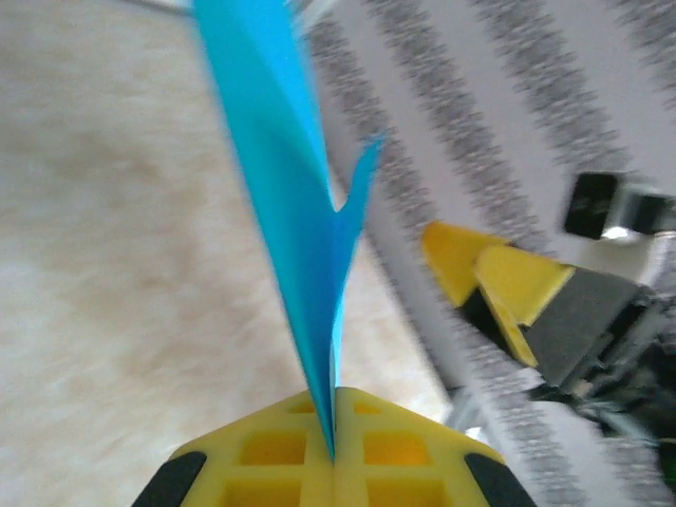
Which of the two, the point at (x=326, y=48) or the point at (x=552, y=15), is further from the camera?
point at (x=326, y=48)

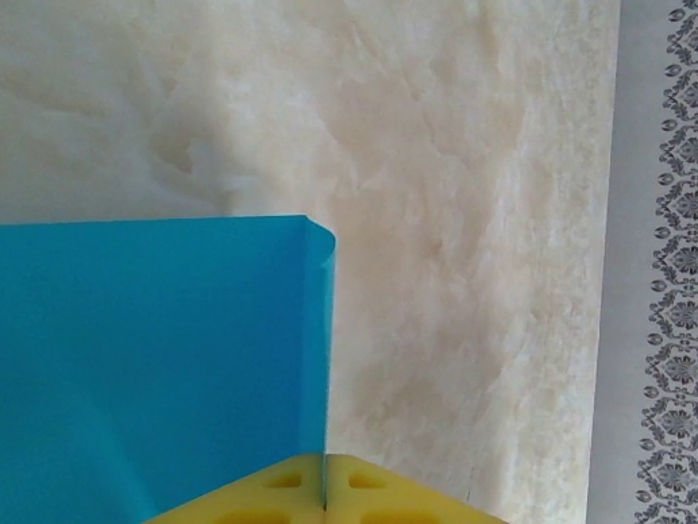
Which of the two, the point at (x=34, y=49) or the point at (x=403, y=516), is further from the camera?
point at (x=34, y=49)

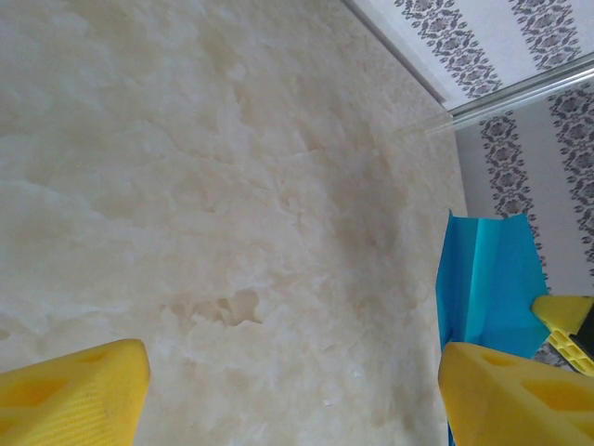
Which of the two, the point at (x=331, y=241) or the point at (x=570, y=389), is further from the camera?
point at (x=331, y=241)

